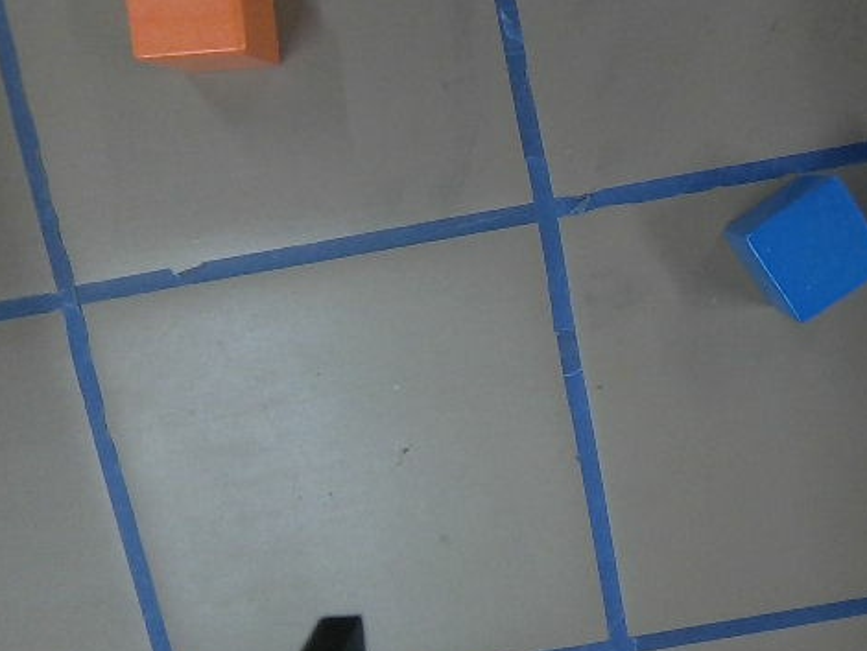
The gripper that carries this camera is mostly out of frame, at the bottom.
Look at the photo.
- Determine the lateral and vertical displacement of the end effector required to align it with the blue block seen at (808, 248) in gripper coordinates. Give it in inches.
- 3.9 in to the right, then 2.6 in up
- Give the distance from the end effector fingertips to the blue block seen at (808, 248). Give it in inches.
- 10.1 in
